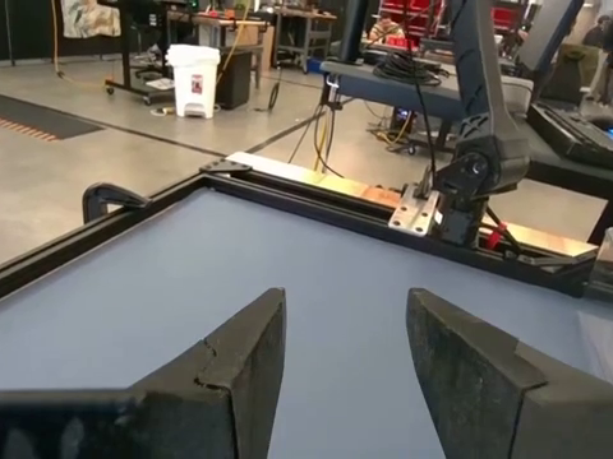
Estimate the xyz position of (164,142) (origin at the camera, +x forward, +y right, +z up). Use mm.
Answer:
(3255, -1117, 686)

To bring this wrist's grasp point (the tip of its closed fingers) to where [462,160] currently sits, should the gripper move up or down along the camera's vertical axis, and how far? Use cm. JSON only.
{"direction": "up", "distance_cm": 10.0}

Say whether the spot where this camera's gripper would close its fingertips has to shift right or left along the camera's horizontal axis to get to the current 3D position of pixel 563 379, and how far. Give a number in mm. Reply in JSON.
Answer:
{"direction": "right", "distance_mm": 27}

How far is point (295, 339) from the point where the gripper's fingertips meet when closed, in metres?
0.266

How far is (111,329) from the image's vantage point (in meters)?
0.347

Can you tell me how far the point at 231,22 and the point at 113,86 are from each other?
1433 millimetres

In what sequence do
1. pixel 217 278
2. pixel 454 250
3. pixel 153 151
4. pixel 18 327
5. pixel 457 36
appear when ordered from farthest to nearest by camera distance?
1. pixel 153 151
2. pixel 454 250
3. pixel 457 36
4. pixel 217 278
5. pixel 18 327

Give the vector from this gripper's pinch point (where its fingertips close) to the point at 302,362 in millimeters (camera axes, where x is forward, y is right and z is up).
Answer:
(232, -15, -90)

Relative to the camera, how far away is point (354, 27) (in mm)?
940

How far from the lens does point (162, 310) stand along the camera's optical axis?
37.5 centimetres

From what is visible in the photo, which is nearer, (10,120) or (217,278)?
(217,278)

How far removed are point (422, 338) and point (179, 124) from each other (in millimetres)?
3891

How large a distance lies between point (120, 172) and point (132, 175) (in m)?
0.075

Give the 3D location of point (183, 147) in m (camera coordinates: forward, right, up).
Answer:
(3.195, -0.949, 0.634)

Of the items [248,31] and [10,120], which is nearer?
[10,120]

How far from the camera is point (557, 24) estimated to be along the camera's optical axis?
0.652 meters

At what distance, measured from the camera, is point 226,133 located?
3635 millimetres

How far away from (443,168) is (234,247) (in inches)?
10.50

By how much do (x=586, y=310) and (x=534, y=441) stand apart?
50.0 centimetres

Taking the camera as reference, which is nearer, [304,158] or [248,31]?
[304,158]

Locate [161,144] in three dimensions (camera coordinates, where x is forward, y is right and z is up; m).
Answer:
(3.191, -1.115, 0.653)

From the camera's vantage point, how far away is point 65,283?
39.0 centimetres

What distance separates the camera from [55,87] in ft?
13.952

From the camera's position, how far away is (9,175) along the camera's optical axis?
97.03 inches

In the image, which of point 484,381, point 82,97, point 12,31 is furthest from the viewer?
point 12,31

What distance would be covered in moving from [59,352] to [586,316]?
1.694ft

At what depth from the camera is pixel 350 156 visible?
340.4cm
